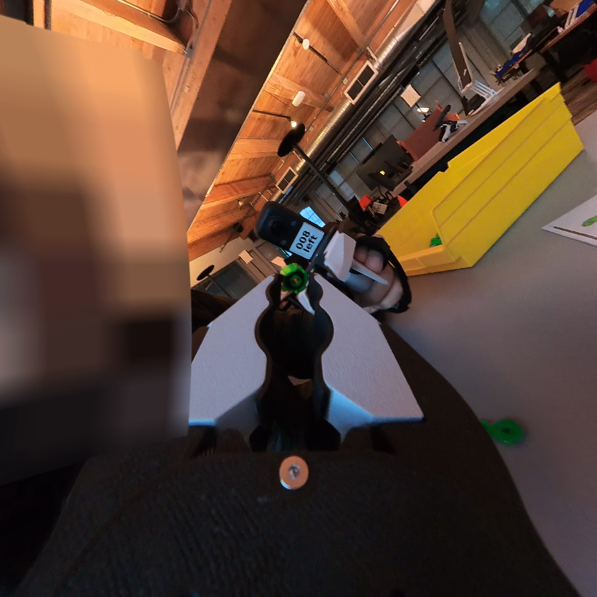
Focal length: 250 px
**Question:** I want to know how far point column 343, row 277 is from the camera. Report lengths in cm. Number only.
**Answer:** 17

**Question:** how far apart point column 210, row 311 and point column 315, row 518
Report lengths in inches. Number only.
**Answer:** 16

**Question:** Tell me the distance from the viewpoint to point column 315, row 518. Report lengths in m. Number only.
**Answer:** 0.04

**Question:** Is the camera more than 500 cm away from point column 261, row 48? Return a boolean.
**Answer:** False

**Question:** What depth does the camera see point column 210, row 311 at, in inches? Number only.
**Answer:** 17

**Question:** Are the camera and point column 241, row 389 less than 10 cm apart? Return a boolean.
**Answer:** True

